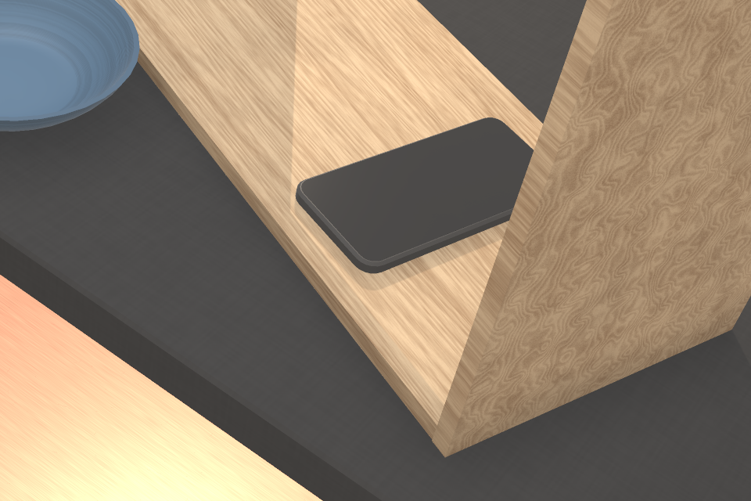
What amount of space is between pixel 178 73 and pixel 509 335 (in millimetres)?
285

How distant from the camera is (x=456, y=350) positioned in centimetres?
62.0

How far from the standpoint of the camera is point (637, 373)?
2.119ft

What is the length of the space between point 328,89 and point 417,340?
0.623 feet

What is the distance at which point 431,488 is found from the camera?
57.3 cm

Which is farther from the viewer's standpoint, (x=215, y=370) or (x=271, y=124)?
(x=271, y=124)

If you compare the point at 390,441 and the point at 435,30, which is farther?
the point at 435,30

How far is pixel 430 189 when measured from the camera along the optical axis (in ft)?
2.25

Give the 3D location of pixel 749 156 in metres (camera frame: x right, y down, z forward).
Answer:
(0.158, -0.039, 0.555)

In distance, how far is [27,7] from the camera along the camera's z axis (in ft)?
2.43

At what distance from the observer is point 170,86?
72.1 cm

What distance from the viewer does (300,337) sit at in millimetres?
621

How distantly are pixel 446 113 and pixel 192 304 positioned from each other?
0.21m

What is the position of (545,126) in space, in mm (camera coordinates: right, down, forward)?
(60, -44, 465)

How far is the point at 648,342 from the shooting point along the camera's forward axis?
62.9 cm

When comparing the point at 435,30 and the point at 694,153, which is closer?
the point at 694,153

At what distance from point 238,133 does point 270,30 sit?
0.329ft
